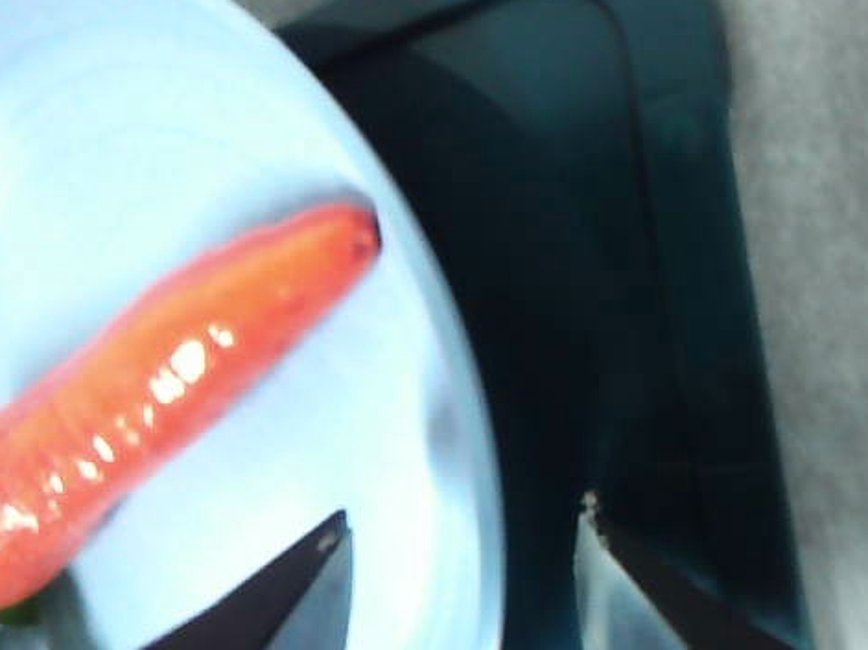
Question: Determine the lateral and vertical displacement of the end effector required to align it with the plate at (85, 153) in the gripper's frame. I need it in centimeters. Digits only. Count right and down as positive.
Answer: [-7.7, -5.2]

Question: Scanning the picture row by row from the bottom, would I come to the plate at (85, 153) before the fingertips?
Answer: no

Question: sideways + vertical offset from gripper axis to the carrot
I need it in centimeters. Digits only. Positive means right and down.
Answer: [-5.8, -1.4]

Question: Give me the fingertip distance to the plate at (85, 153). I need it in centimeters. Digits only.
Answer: 11.6

